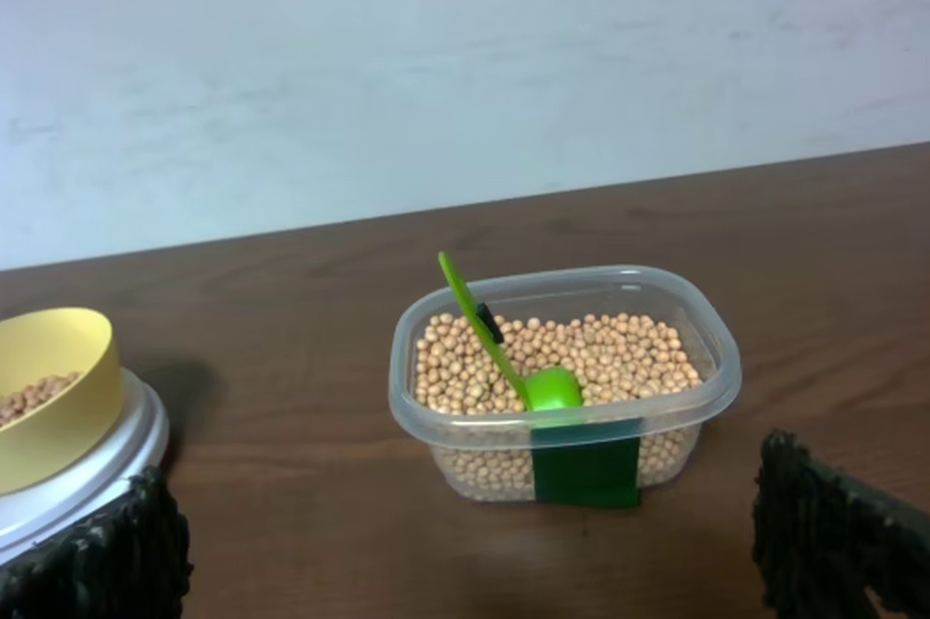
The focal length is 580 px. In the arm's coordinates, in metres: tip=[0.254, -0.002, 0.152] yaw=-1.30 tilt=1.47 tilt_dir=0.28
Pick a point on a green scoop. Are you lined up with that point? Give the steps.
Green scoop: at (551, 392)
Going straight down, the gripper lands: below the image
Offset right in the image ≈ 0.034 m
Offset up in the image ≈ 0.151 m
Image right, in the arm's axes = (cos(yaw), sin(yaw)) = (cos(-1.30), sin(-1.30)) = (0.267, -0.964)
Image up, in the arm's axes = (-sin(yaw), cos(yaw)) = (0.964, 0.267)
Move = offset right × image right + offset up × image up = 0.034 × (0.267, -0.964) + 0.151 × (0.964, 0.267) = (0.155, 0.008) m
Goal = tip + move = (0.254, -0.002) + (0.155, 0.008) = (0.409, 0.006) m
Length of the move = √(0.155² + 0.008²) = 0.155 m
Lined up (within 0.02 m)? 0.155 ≥ 0.02, so no
